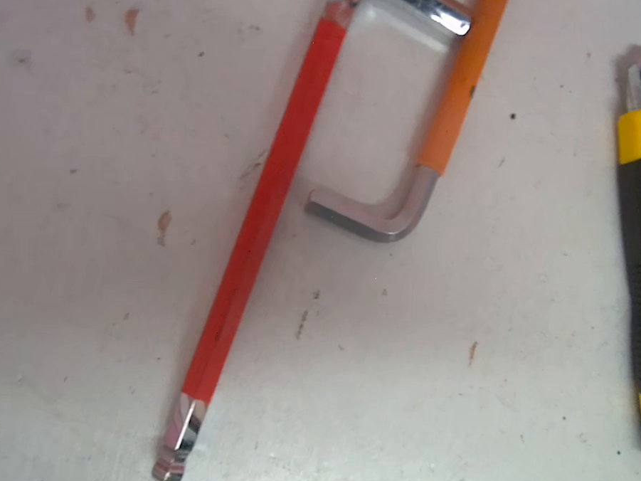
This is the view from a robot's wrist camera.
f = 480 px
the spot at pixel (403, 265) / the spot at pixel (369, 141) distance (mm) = 45
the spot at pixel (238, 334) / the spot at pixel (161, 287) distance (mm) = 30
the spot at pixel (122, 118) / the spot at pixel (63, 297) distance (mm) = 57
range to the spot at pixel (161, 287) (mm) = 165
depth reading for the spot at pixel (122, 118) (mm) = 165
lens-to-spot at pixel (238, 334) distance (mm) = 169
